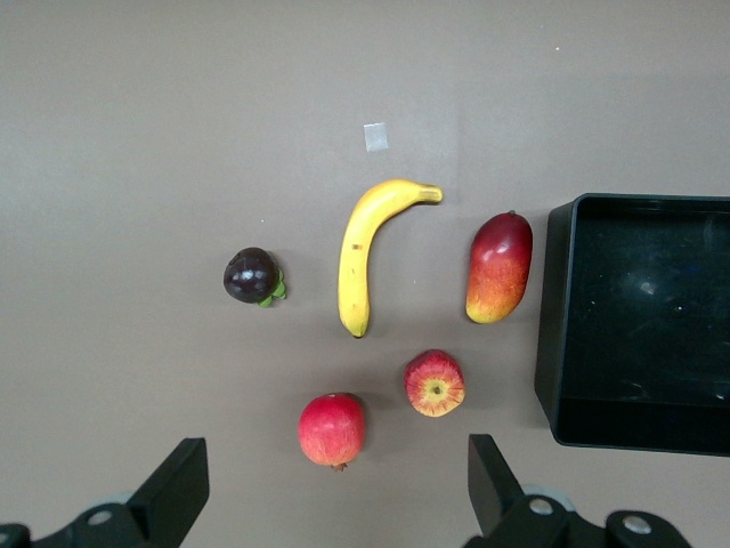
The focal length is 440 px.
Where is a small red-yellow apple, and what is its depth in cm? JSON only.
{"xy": [431, 377], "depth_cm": 46.7}
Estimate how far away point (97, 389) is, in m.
0.565
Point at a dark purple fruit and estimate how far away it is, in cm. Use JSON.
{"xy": [252, 279], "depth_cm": 47.3}
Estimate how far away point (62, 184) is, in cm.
53.3
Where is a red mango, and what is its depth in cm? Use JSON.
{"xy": [500, 259], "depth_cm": 44.6}
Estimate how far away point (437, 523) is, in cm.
54.9
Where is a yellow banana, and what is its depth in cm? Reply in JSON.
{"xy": [391, 196], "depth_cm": 47.1}
